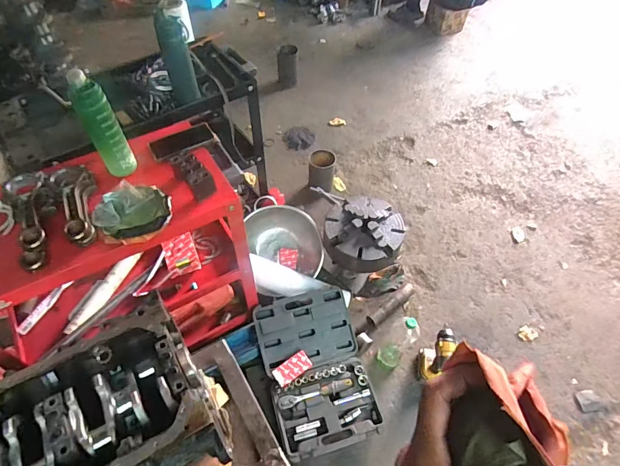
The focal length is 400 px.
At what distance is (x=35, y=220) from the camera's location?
2.790 feet

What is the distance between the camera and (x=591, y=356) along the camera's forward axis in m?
1.532

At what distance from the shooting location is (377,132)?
2342 mm

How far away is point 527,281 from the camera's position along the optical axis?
5.730 ft

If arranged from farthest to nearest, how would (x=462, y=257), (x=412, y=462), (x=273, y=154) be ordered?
1. (x=273, y=154)
2. (x=462, y=257)
3. (x=412, y=462)

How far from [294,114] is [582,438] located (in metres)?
2.026

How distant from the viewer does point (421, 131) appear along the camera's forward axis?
235.6 centimetres

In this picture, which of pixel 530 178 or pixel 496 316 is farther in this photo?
pixel 530 178

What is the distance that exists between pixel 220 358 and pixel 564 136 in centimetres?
240.7

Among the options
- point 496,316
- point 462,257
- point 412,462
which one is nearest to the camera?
point 412,462

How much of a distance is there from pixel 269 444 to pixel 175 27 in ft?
3.589

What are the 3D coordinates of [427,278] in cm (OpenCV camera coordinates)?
(50.2, 19.5, 171.5)

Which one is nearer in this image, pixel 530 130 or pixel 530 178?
pixel 530 178

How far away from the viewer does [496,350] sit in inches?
59.57

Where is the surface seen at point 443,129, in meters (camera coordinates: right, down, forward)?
(0.797, -0.616, 2.388)

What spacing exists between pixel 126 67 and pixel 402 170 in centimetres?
137.1

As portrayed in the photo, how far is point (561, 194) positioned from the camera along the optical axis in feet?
6.895

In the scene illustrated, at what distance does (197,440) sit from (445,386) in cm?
62.4

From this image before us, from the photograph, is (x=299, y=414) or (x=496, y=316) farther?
(x=496, y=316)

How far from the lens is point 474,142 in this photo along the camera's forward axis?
2.330 meters

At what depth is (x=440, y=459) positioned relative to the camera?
9.83 inches

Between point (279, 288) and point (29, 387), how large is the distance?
831 mm

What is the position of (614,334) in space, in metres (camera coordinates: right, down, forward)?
(1.209, 0.404, 1.592)
